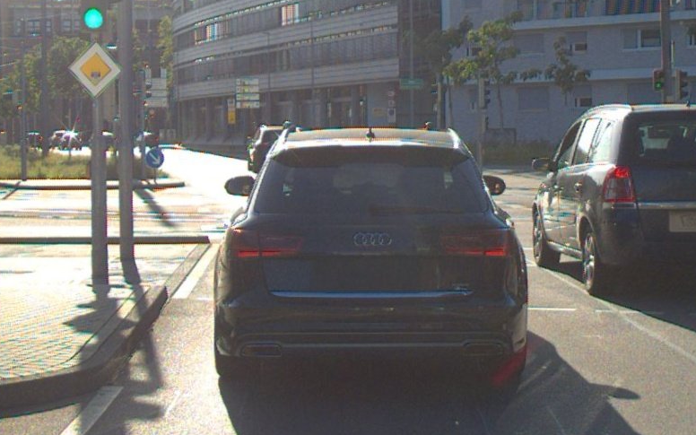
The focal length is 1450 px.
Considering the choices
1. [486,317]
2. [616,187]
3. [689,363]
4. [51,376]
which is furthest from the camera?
[616,187]

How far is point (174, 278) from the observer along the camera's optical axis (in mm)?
14517

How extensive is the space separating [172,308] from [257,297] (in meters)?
4.52

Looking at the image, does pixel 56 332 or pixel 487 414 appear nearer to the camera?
pixel 487 414

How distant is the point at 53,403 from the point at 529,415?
105 inches

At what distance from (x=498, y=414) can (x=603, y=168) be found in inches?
218

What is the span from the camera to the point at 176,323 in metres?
11.2

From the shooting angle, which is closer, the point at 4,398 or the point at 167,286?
the point at 4,398

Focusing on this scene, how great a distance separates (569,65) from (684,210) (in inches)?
2411

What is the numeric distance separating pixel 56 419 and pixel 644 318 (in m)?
5.11

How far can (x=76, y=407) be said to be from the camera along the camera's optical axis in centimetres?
802

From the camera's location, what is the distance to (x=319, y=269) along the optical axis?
24.8ft

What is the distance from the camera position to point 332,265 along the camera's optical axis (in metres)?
7.53

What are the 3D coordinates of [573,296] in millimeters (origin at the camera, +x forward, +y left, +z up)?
(12447, -1934, -643)

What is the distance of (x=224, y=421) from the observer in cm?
766

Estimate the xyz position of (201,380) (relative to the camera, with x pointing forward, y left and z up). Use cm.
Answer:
(864, 86, -91)

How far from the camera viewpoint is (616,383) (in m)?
8.41

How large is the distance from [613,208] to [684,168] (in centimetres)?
66

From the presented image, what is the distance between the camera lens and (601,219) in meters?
12.8

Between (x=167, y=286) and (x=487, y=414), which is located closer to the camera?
(x=487, y=414)

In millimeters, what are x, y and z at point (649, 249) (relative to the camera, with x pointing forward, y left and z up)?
(11707, -2446, -250)

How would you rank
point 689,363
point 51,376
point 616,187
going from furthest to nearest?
point 616,187 → point 689,363 → point 51,376

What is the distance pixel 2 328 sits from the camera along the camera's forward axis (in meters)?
10.3
